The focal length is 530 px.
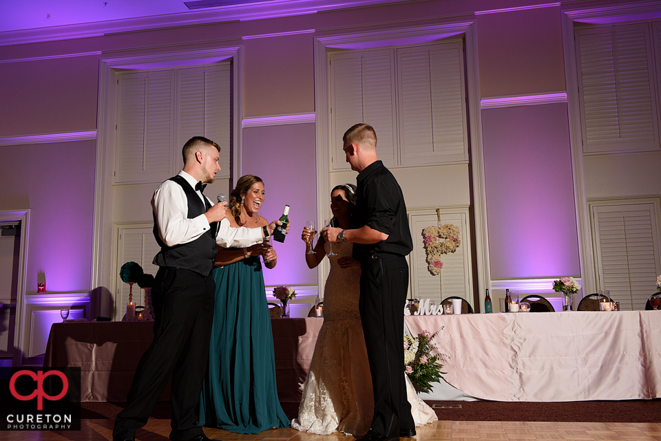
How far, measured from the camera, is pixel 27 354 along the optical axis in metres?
7.45

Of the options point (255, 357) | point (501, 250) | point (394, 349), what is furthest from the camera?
point (501, 250)

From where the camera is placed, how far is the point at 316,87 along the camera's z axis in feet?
24.2

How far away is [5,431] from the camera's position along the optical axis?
337cm

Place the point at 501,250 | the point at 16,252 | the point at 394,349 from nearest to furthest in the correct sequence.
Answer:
the point at 394,349, the point at 501,250, the point at 16,252

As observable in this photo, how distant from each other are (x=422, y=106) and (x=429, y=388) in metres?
4.33

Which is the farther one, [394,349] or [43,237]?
[43,237]

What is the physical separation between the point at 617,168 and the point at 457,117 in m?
2.12

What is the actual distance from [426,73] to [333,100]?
52.5 inches

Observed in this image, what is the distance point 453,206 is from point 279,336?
11.3 ft

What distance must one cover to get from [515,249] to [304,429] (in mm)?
4340

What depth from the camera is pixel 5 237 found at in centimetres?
798

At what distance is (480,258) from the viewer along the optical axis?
6793 millimetres

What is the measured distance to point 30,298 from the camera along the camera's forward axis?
24.7 ft

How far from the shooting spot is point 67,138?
781 centimetres

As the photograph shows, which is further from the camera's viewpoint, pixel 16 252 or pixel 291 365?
pixel 16 252

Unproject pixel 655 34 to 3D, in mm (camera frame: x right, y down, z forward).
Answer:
(4216, -2414, 6945)

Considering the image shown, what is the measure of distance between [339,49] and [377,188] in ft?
17.3

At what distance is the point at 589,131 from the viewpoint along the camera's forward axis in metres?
6.95

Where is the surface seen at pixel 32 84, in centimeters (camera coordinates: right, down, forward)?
(-451, -205, 808)

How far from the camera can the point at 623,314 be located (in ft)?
13.7

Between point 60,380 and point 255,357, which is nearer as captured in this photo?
point 255,357

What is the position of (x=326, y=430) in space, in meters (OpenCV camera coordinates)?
(-0.02, 1.23, 3.13)
